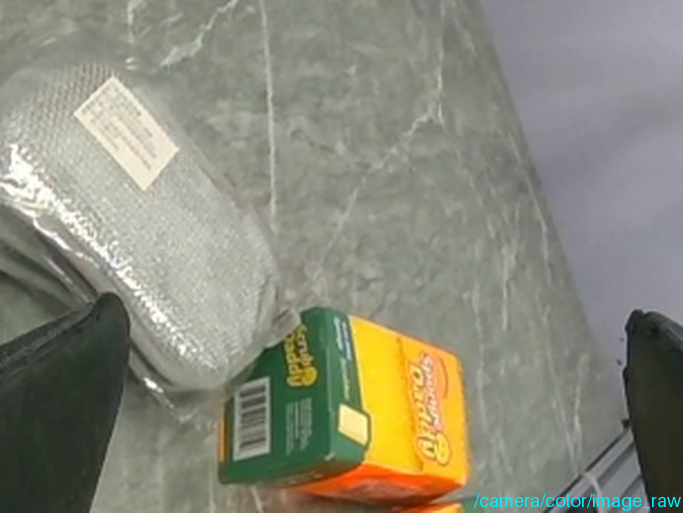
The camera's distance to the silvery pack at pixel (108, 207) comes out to 33.8 centimeters.
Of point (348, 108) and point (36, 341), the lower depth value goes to point (36, 341).
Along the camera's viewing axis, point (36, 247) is 32.7 centimeters out.
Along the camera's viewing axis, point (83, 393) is 13.5 centimeters out.
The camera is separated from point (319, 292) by 52.2 centimeters.
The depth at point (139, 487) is 38.2 centimeters.
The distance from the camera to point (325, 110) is 59.0 centimeters.
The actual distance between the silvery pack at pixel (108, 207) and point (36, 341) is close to 22.0 centimeters.
